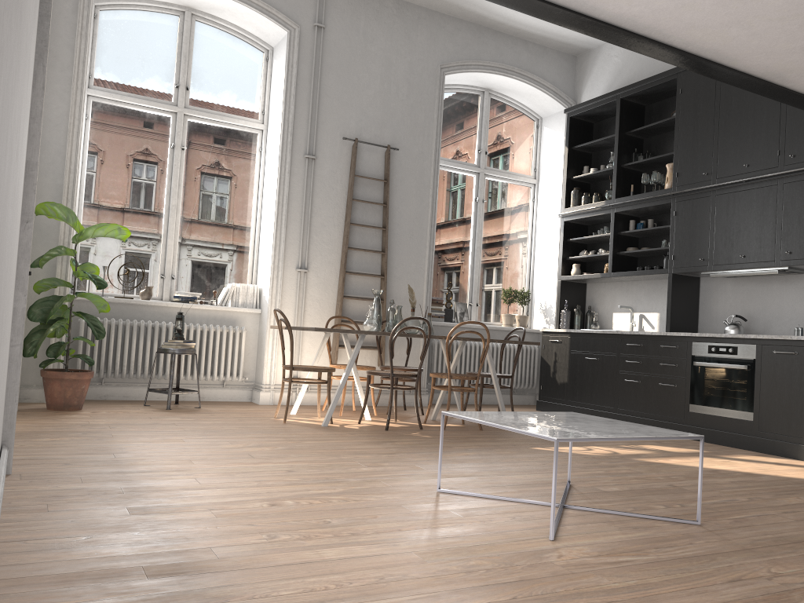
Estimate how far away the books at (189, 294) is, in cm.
685.5
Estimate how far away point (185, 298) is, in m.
6.825
